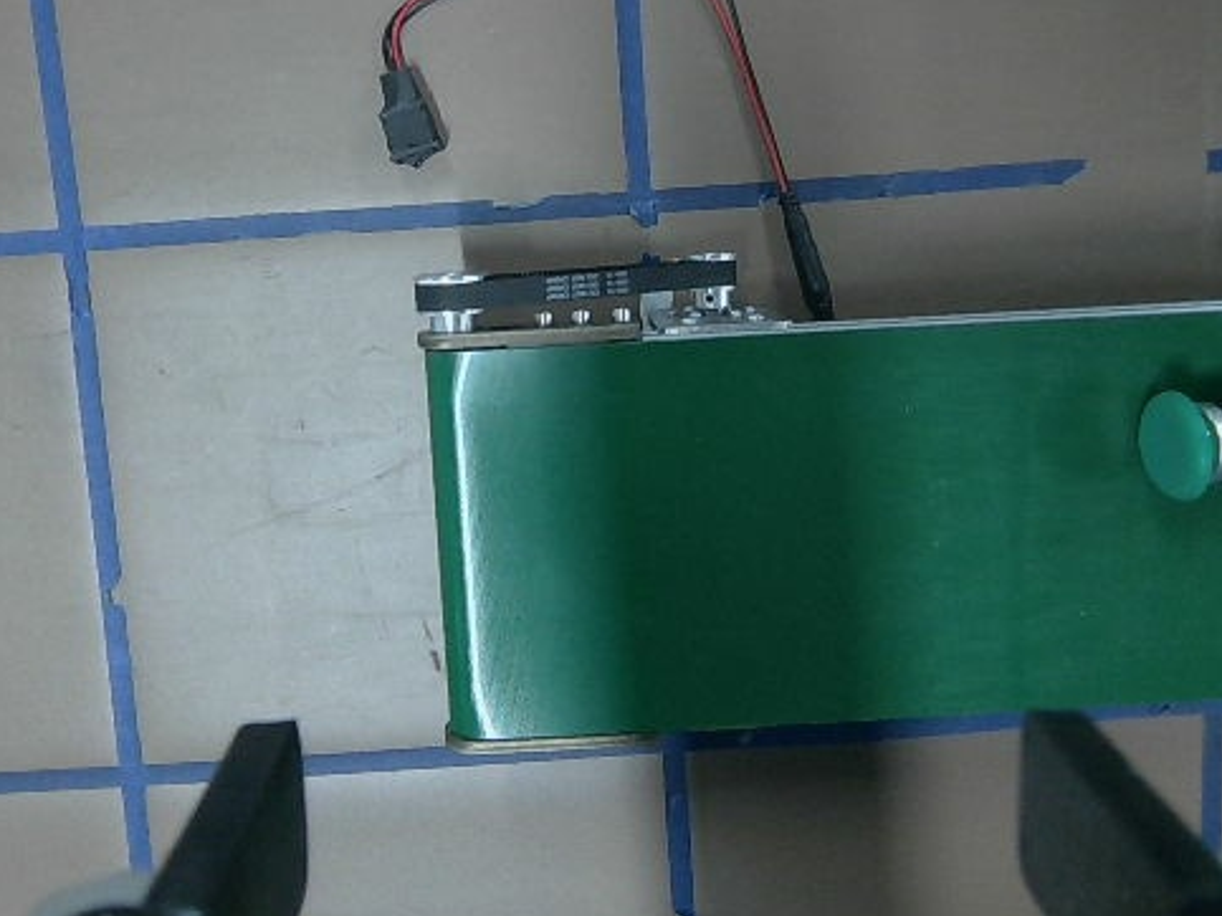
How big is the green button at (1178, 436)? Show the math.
Real size ≈ 3.9 cm
Edge pixels: (1178, 393), (1178, 499)
Apparent size = 499 - 393 = 106 px
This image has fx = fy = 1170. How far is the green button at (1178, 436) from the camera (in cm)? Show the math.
Depth = focal length · real size / apparent size = 1170 · 3.9 / 106 = 43.0 cm
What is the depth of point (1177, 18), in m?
0.483
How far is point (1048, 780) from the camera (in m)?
0.136
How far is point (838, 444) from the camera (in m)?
0.428
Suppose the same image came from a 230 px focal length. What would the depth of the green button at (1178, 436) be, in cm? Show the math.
Depth = focal length · real size / apparent size = 230 · 3.9 / 106 = 8.5 cm
